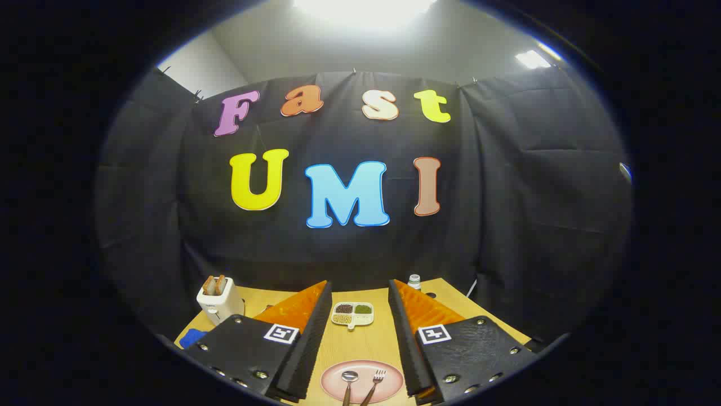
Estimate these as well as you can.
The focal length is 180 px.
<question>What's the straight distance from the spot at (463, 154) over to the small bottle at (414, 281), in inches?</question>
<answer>approx. 30.7 in</answer>
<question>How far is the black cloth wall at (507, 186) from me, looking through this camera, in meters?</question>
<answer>approx. 0.725 m</answer>
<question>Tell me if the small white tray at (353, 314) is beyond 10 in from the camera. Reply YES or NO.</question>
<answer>YES</answer>
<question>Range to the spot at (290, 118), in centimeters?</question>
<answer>approx. 73.6 cm</answer>
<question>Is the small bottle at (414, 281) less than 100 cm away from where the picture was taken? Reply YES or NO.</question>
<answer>YES</answer>
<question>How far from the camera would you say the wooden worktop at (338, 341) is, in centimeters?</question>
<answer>approx. 43.3 cm</answer>
